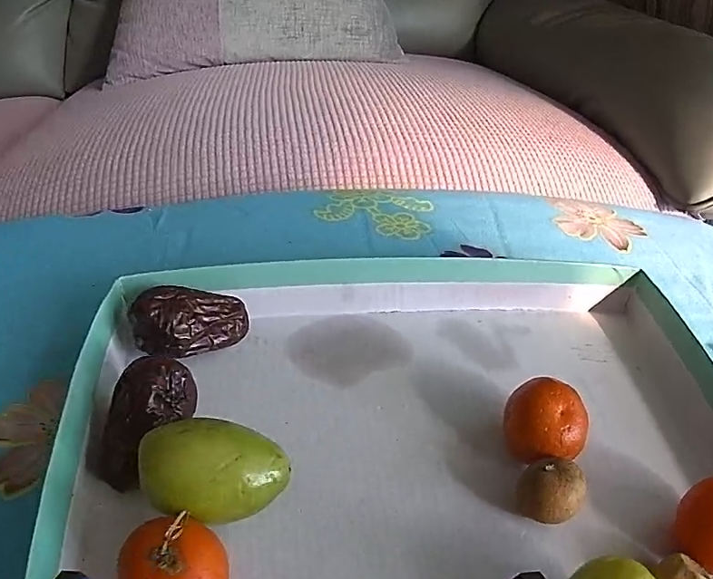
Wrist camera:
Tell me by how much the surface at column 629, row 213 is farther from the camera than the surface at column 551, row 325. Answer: Roughly 14.3 centimetres farther from the camera.
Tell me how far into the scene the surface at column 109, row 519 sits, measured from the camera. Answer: The camera is 18.2 centimetres from the surface at column 109, row 519.
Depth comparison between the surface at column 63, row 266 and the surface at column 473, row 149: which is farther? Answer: The surface at column 473, row 149, it's more distant.
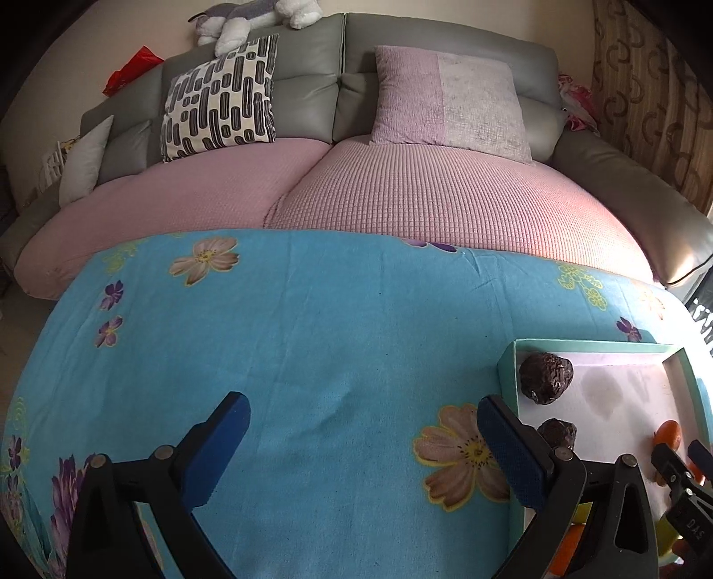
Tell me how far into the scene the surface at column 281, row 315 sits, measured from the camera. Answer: The camera is 22.0 centimetres from the surface at column 281, row 315.
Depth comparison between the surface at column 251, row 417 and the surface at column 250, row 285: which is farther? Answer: The surface at column 250, row 285, it's more distant.
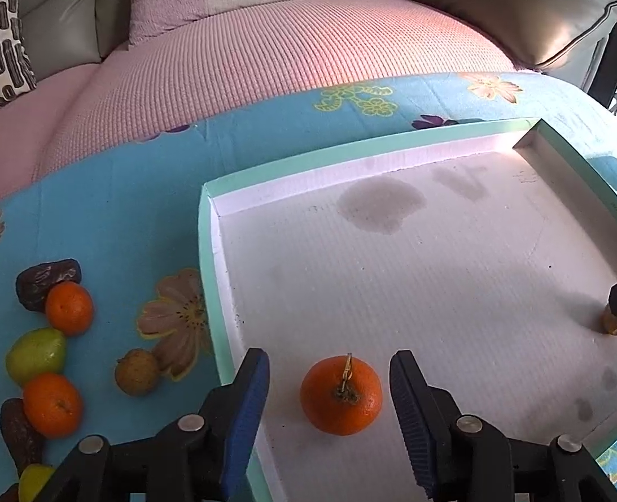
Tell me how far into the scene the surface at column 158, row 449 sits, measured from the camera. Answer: The camera is 6.5 centimetres from the surface at column 158, row 449.
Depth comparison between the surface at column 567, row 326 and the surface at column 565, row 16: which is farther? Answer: The surface at column 565, row 16, it's more distant.
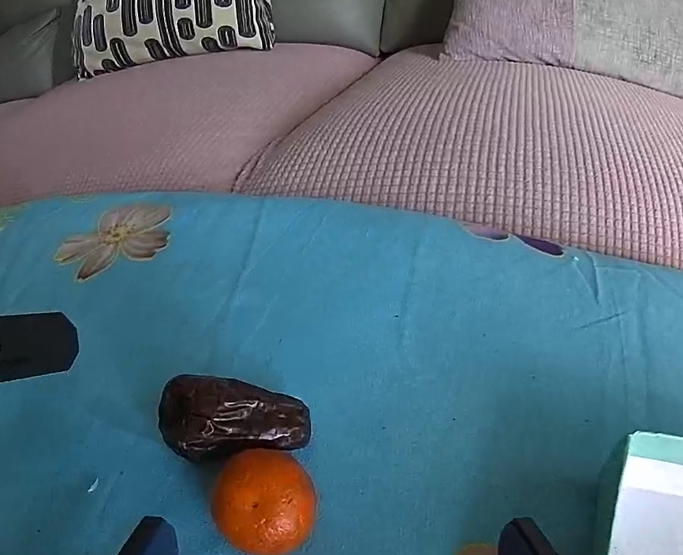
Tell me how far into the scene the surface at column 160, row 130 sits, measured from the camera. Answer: The camera is 47.7 centimetres from the surface at column 160, row 130.
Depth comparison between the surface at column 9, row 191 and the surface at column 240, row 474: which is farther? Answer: The surface at column 9, row 191, it's more distant.
